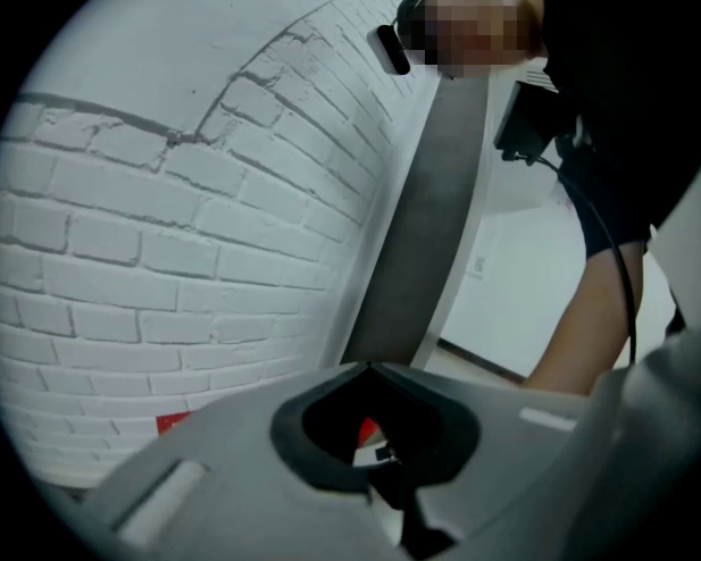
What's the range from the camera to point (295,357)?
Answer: 42.1 cm.
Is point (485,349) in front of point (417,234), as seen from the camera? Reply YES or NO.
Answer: NO.
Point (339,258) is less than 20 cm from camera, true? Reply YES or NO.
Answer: NO.
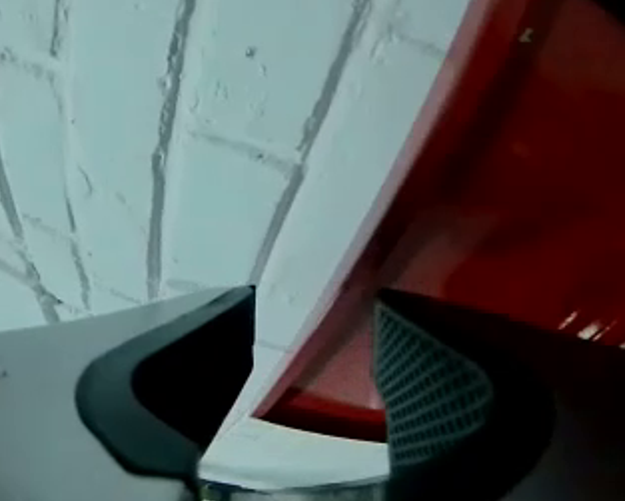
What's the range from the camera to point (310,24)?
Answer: 8.3 cm.
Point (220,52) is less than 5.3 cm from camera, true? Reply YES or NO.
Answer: NO.
